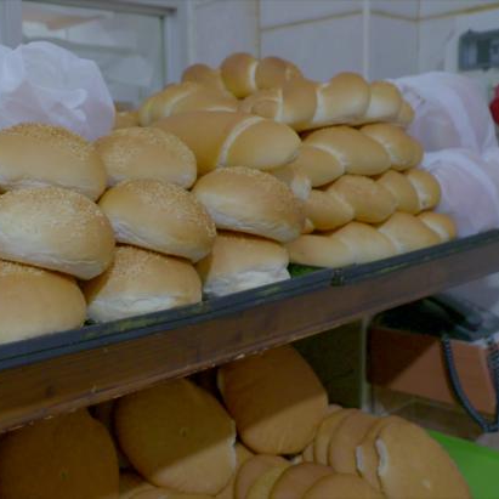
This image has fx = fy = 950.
**Question:** From the camera, how far is the crumpled plastic bag at (448, 112)? (Unit: inches) Number only.
**Answer:** 46.2

